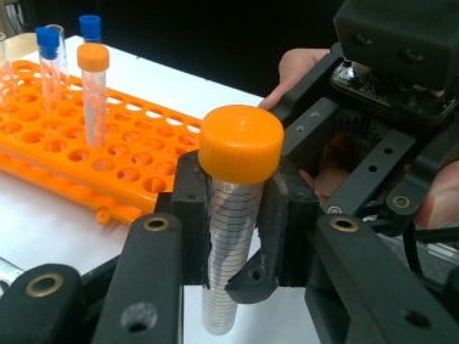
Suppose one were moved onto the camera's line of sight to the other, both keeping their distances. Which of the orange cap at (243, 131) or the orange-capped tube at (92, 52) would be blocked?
The orange-capped tube.

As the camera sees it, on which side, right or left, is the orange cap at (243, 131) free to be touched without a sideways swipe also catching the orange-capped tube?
Right.

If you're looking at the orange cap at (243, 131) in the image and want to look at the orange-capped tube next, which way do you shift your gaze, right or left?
Left.

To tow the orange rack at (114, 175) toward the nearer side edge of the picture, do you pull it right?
No.

